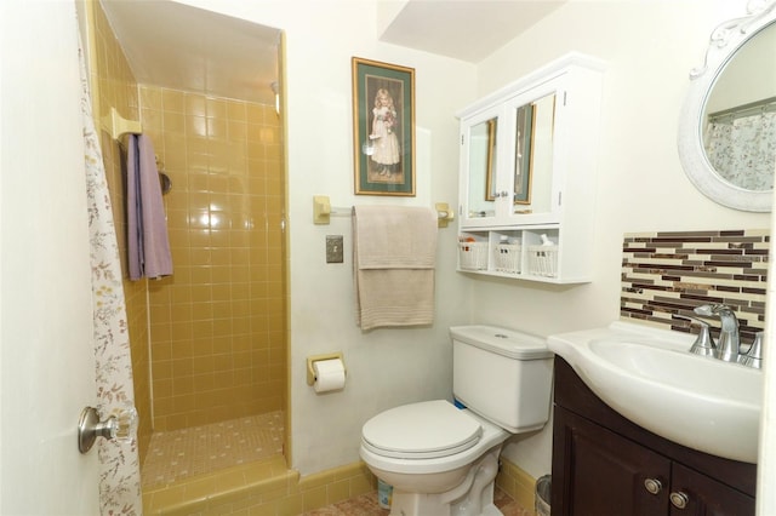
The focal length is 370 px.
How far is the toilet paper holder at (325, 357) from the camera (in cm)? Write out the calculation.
Endpoints: (307, 382), (341, 353)
True span: about 20.3 cm
Span in pixels = sqrt((341 - 307)^2 + (382 - 353)^2) = 45 px
Depth = focal length * true span / span in pixels = 370 * 20.3 / 45 = 166.9 cm
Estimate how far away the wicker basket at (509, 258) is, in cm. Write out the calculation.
Endpoints: (507, 243), (507, 273)
True span: about 12.9 cm
Span in pixels = 273 - 243 = 30 px
Depth = focal length * true span / span in pixels = 370 * 12.9 / 30 = 159.1 cm
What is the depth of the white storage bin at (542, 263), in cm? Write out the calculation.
Endpoints: (542, 245), (542, 277)
True span: about 12.1 cm
Span in pixels = 277 - 245 = 32 px
Depth = focal length * true span / span in pixels = 370 * 12.1 / 32 = 139.9 cm
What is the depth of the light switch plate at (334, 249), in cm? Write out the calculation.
Endpoints: (334, 235), (334, 263)
True span: about 13.1 cm
Span in pixels = 263 - 235 = 28 px
Depth = focal length * true span / span in pixels = 370 * 13.1 / 28 = 173.1 cm
